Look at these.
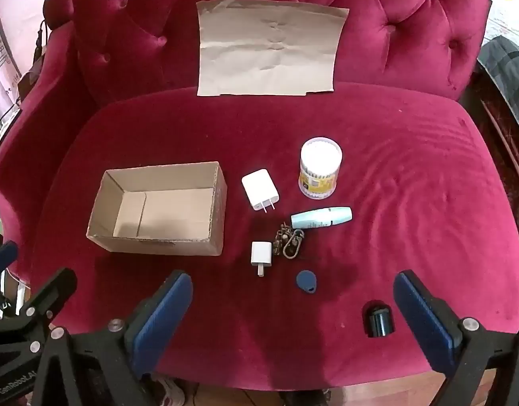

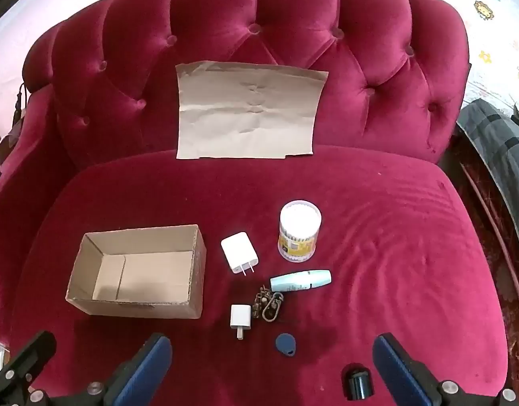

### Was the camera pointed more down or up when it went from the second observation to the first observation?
down

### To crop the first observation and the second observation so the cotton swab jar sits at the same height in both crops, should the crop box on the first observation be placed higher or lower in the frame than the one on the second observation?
higher

